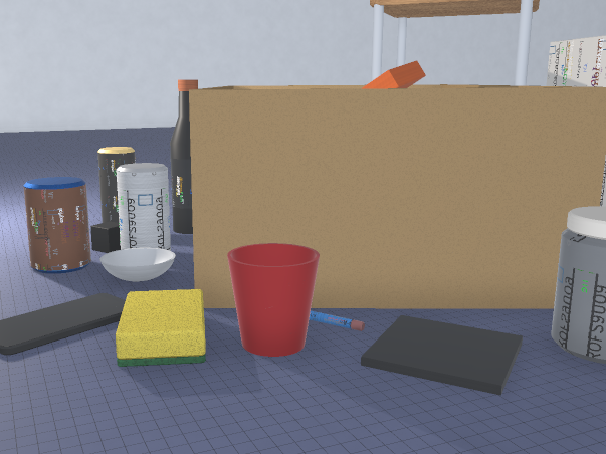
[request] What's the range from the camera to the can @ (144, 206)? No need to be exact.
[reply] about 32 inches
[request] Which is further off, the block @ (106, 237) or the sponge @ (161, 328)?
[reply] the block
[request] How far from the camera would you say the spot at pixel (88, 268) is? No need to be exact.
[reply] about 31 inches
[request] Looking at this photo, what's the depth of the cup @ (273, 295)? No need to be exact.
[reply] about 21 inches
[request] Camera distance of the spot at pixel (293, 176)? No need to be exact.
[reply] about 25 inches
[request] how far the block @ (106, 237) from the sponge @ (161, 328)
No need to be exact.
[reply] about 15 inches
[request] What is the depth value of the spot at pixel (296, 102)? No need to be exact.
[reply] about 24 inches
